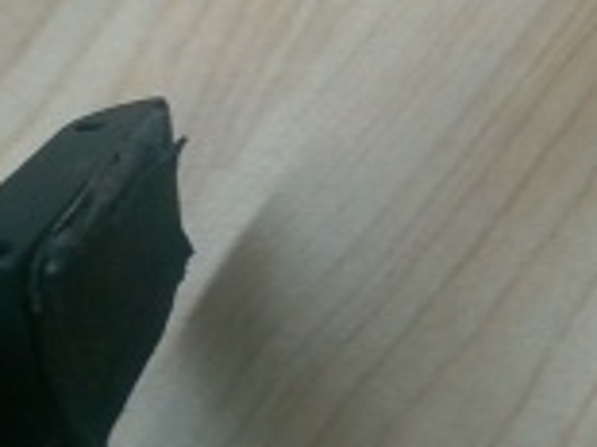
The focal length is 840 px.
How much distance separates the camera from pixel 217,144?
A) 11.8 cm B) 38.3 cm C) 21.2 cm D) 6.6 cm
A) 11.8 cm
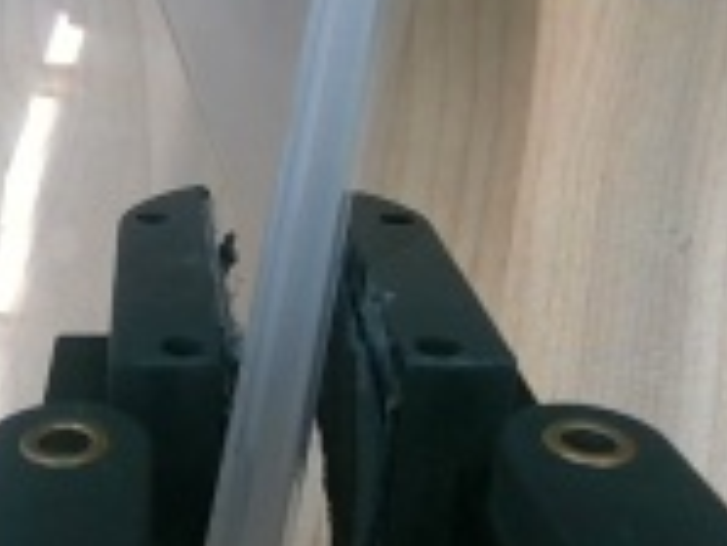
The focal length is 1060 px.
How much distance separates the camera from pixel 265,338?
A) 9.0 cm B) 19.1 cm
A) 9.0 cm
